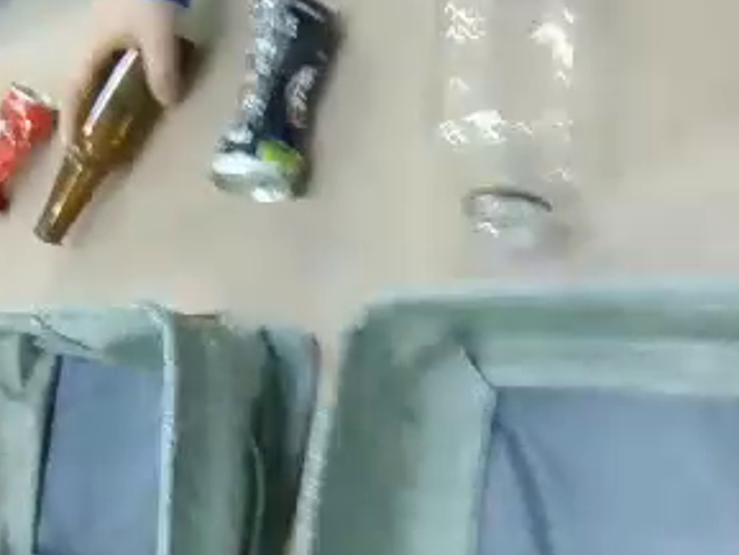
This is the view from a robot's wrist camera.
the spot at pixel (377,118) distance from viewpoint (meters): 0.565
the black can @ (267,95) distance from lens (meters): 0.565
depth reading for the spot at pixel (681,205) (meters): 0.430
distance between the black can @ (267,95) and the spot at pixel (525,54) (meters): 0.167
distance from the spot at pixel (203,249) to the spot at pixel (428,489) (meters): 0.259
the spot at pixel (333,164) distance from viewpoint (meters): 0.575
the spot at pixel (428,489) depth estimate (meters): 0.457
